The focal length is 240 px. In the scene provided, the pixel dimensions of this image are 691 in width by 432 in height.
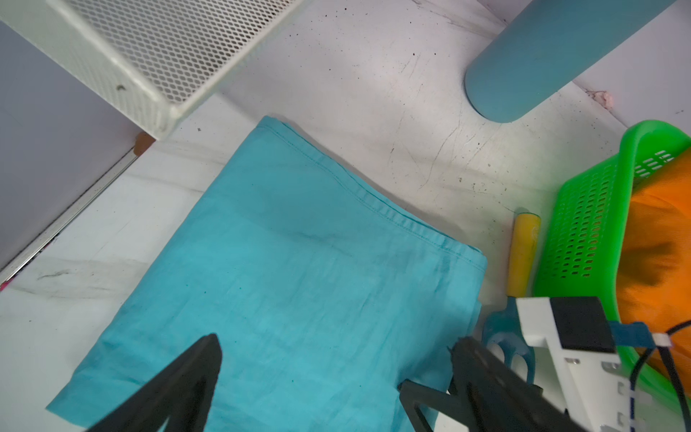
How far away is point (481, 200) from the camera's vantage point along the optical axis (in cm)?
31.2

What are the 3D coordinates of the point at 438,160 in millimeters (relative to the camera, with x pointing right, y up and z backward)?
(123, 63, -311)

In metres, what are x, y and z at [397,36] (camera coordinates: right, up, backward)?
(0.079, 0.234, -0.343)

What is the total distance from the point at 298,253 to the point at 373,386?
12.5 centimetres

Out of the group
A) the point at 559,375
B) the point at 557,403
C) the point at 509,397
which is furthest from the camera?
the point at 557,403

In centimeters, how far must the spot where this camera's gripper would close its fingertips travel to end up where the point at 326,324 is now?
12.6

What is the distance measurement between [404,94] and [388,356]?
0.960 feet

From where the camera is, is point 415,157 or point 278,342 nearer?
point 278,342

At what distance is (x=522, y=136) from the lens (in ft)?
1.153

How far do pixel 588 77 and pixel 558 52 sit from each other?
0.798 feet

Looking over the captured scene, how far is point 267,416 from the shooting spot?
185 millimetres

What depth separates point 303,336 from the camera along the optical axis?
0.207 metres

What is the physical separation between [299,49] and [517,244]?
13.92 inches

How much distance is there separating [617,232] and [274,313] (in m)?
0.323

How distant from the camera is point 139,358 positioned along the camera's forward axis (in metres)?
0.187

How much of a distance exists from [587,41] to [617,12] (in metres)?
0.023

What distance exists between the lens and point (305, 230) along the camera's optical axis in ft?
0.748

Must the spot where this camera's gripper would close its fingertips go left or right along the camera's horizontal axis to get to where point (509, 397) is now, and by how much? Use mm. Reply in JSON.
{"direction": "right", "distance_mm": 47}

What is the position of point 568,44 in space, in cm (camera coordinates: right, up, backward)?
(21.9, 15.2, -23.3)

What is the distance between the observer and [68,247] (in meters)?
0.209

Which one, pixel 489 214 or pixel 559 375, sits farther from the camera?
pixel 489 214

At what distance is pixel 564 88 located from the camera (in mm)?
393

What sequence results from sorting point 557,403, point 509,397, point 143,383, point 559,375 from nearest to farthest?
point 509,397 < point 559,375 < point 143,383 < point 557,403

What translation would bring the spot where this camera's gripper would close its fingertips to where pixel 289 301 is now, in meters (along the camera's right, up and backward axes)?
(-0.046, -0.022, -0.116)

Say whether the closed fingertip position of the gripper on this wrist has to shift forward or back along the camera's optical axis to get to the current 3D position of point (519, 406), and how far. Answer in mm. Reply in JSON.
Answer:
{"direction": "back", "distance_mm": 31}

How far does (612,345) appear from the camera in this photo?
15.5 centimetres
